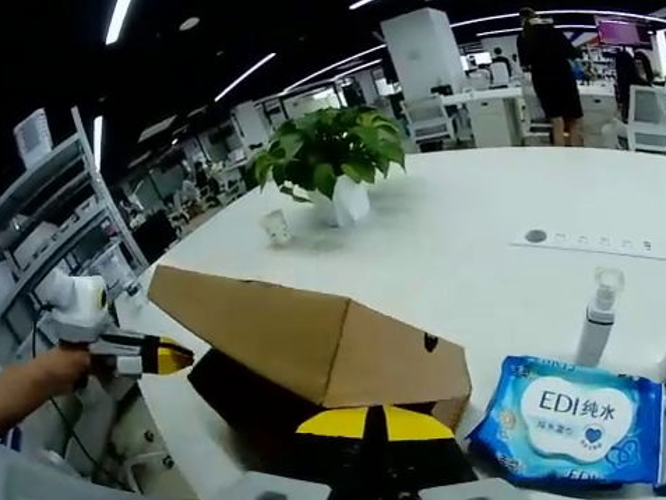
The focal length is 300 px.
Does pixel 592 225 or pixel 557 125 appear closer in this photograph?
pixel 592 225

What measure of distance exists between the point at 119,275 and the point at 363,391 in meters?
1.08

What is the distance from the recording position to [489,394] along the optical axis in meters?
0.24

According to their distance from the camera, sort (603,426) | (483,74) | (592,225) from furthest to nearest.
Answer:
1. (483,74)
2. (592,225)
3. (603,426)

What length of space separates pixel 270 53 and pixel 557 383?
231.03 inches

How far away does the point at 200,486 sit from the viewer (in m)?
0.26

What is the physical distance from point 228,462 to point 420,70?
5.86m

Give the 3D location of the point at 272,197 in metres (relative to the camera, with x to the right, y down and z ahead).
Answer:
(-0.293, -0.253, 1.396)

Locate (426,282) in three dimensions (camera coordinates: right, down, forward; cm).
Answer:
(14.4, 5.1, 43.9)

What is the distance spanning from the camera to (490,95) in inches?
95.18

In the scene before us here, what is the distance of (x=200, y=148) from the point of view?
5851 millimetres

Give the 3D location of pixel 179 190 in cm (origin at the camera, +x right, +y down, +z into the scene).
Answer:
(-326.2, -126.5, 554.3)

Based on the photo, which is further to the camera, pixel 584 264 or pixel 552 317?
pixel 584 264

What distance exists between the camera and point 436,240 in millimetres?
529

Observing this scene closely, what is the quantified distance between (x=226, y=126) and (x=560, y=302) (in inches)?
274.67

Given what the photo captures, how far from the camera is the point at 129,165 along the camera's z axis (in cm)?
504.2

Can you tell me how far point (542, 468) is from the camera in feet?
0.45

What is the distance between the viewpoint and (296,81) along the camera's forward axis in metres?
5.72

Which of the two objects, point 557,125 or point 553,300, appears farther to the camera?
point 557,125

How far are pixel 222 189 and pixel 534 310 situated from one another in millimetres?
5763

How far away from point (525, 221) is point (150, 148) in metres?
6.85

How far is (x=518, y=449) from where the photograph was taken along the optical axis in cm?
16.0

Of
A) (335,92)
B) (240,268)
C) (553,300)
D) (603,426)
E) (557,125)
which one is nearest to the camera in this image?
(603,426)
